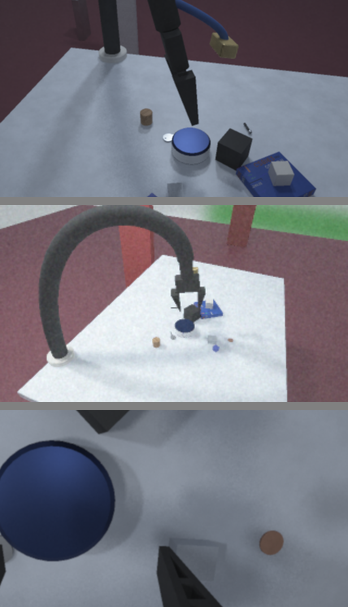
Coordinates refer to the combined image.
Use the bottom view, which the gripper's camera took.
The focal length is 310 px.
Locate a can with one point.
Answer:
(52, 500)

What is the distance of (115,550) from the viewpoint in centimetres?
25.7

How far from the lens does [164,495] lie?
0.262 meters

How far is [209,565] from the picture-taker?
268mm

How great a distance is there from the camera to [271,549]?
304 mm

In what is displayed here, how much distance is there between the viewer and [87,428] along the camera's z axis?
23.0cm

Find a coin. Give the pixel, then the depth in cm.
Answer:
(271, 542), 30.2 cm

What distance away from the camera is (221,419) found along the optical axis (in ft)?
0.872
